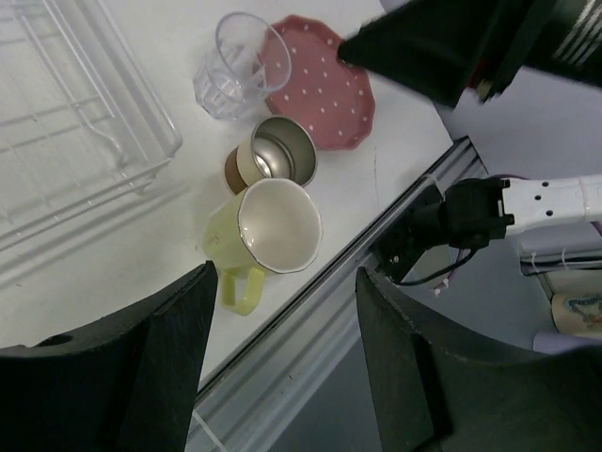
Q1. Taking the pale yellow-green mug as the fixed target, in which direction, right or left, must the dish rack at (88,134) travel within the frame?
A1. right

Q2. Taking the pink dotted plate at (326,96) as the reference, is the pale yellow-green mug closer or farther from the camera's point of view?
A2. closer

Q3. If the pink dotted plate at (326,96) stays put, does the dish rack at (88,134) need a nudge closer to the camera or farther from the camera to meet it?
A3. farther

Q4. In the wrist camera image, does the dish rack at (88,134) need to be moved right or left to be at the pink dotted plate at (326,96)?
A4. right

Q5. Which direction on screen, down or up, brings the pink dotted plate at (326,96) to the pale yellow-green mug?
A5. down

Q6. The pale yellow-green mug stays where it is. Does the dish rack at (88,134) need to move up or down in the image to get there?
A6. down

